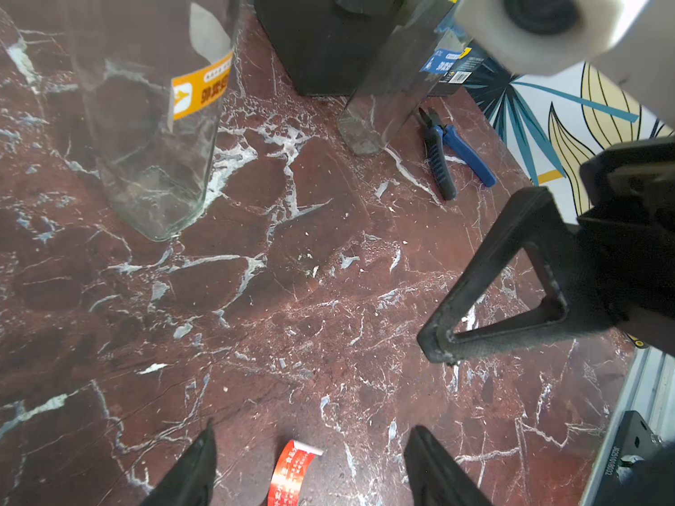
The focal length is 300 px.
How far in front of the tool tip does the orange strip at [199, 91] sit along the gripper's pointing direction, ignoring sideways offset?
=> 94 mm more.
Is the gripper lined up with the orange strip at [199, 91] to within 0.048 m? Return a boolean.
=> false
